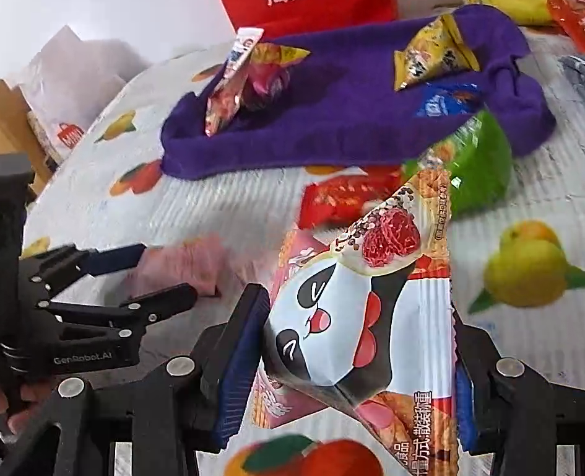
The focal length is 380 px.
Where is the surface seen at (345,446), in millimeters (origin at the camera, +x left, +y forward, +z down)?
(-22, 169, 104)

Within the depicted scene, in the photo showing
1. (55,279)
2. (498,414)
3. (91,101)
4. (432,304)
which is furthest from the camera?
(91,101)

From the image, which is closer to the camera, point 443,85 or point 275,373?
point 275,373

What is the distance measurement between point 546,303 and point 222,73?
410 mm

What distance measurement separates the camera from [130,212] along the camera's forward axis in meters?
0.356

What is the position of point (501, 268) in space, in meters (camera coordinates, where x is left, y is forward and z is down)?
(-0.120, 0.196, 0.020)

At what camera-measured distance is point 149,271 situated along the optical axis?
0.882ft

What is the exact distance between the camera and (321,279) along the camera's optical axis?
98 millimetres

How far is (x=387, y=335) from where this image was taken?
0.085 m

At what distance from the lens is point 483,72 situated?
0.314 metres

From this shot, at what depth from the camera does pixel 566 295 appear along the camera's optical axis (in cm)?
16.9

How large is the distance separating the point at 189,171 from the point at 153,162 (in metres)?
0.081

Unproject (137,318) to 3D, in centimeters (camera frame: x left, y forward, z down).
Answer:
(9.1, 20.7, 4.8)

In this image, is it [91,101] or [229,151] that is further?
[91,101]

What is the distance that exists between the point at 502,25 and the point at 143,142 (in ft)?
1.439

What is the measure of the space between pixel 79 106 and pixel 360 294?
2.369 ft

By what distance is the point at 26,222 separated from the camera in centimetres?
43.8

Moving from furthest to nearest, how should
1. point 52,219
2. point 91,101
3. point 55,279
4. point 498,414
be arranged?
1. point 91,101
2. point 52,219
3. point 55,279
4. point 498,414

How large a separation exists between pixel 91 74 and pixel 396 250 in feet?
2.396

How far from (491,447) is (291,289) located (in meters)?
0.065

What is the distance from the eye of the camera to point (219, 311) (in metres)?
0.248

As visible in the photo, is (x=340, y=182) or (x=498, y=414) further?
(x=340, y=182)

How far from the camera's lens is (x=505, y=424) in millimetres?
60
